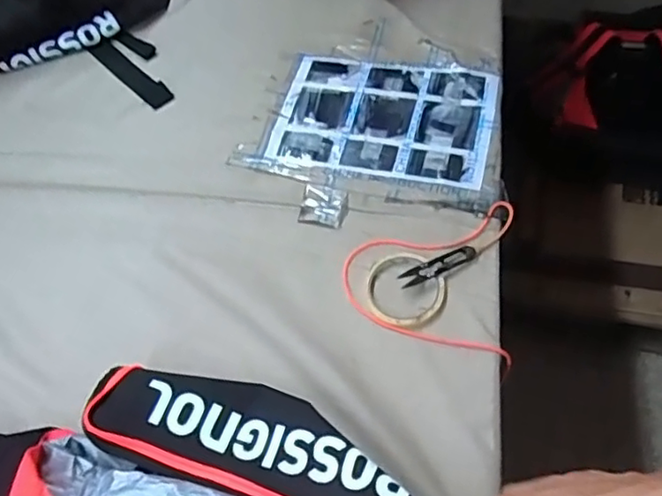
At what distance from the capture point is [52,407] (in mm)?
647

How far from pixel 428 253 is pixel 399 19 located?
1.340ft

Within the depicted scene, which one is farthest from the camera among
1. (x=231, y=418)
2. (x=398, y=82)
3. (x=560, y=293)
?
(x=560, y=293)

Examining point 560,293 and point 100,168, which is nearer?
point 100,168

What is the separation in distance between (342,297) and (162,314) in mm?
205

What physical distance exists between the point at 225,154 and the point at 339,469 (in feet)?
1.491

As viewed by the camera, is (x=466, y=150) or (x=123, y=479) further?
(x=466, y=150)

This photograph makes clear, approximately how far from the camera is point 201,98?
0.872 metres

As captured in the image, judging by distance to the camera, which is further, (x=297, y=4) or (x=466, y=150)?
(x=297, y=4)

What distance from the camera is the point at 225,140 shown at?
0.827 m

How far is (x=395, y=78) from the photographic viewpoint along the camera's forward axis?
2.837 ft

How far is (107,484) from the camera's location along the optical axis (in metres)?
0.541

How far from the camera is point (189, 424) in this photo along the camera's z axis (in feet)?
1.905

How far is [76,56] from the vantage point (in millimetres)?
949

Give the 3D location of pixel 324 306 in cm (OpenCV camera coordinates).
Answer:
(-0.8, 6.7, 68.5)

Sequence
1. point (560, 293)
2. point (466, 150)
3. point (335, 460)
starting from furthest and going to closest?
point (560, 293) > point (466, 150) > point (335, 460)

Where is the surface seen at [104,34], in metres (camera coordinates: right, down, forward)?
(-0.361, -0.339, 0.961)

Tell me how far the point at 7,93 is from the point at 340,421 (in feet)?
2.340

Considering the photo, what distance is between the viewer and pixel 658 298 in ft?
4.214

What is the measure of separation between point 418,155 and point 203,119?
1.005 ft

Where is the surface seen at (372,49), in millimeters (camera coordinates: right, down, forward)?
(62, -297, 905)

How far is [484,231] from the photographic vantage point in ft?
2.364

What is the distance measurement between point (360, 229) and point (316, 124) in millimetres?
182
